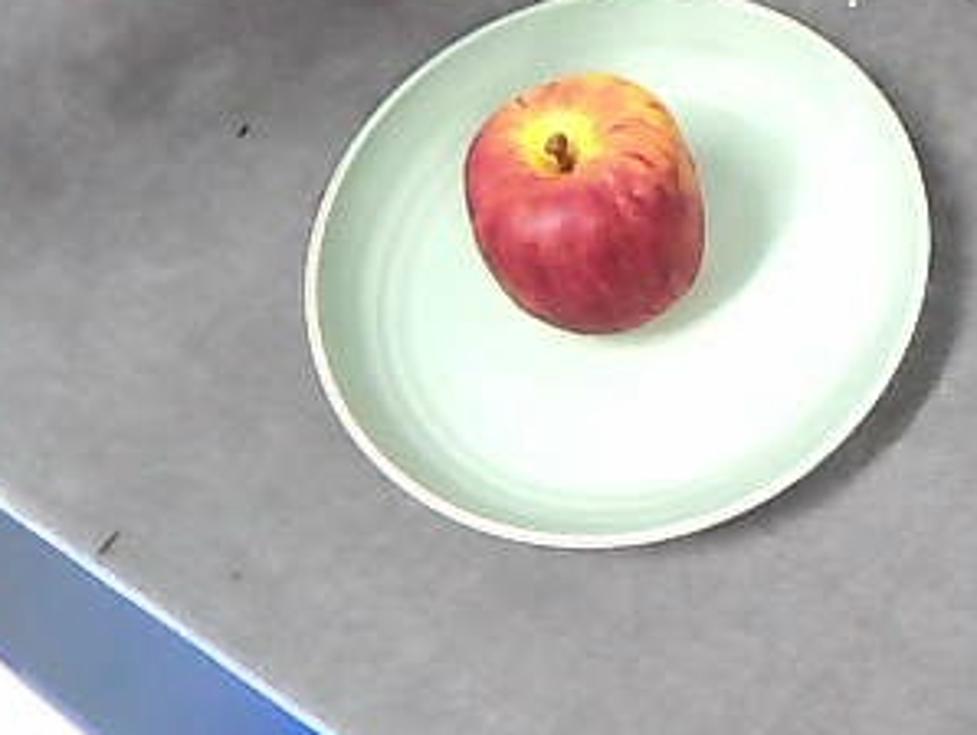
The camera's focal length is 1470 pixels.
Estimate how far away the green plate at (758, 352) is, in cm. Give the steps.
Physical span ≈ 19.8 cm
Opposite edges: (306, 269), (929, 269)
Span in the image = 929 − 306 = 623 px
Distance from the camera = focal length × physical span ÷ span in the image = 1470 × 19.8 ÷ 623 = 46.7 cm
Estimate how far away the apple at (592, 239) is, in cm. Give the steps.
Physical span ≈ 7.6 cm
Opposite edges: (560, 76), (611, 334)
Span in the image = √((611 − 560)² + (334 − 76)²) = 263 px
Distance from the camera = focal length × physical span ÷ span in the image = 1470 × 7.6 ÷ 263 = 42.5 cm
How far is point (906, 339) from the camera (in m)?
0.44
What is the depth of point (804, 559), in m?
0.45
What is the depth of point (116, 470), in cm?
49.2
